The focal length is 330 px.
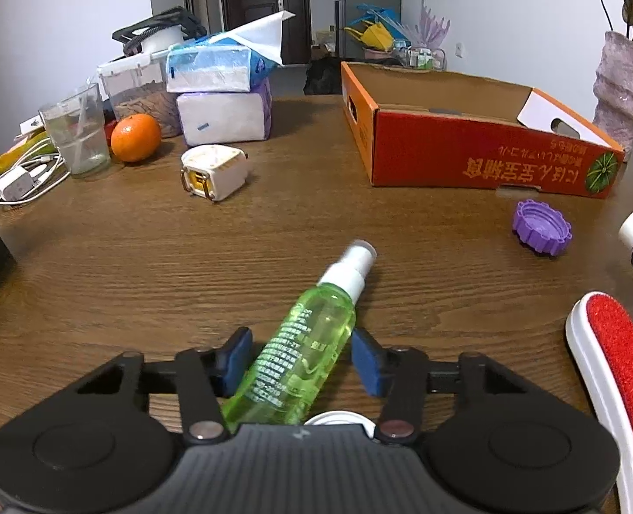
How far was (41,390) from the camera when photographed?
0.451 ft

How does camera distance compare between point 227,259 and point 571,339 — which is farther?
point 227,259

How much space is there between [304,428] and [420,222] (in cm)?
21.4

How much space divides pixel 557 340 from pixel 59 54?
3298 mm

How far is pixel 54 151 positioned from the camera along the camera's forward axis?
1.263ft

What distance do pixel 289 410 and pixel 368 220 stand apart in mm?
164

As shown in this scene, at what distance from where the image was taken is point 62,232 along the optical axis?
0.251m

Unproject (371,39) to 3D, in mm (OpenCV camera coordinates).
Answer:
(451, -1711, 2127)

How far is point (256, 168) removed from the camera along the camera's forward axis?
12.33 inches

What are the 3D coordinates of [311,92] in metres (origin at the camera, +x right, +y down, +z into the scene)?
(-0.017, -0.709, 1.283)

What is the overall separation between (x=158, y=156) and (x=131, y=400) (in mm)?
355

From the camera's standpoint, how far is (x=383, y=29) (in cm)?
202.9

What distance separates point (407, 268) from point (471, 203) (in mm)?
110

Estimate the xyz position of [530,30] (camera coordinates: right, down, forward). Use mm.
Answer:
(846, -873, 823)

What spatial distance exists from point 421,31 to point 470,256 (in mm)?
2392

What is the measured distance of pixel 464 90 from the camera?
0.418 metres

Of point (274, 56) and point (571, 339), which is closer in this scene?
point (571, 339)

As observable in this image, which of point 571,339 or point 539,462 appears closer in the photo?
point 539,462

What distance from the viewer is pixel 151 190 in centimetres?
29.2

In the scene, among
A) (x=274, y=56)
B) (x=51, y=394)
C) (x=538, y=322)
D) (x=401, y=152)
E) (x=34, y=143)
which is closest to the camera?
(x=51, y=394)

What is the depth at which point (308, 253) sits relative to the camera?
0.224 meters

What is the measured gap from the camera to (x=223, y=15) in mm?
3376

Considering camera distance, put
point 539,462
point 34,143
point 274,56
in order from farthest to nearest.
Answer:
1. point 34,143
2. point 274,56
3. point 539,462
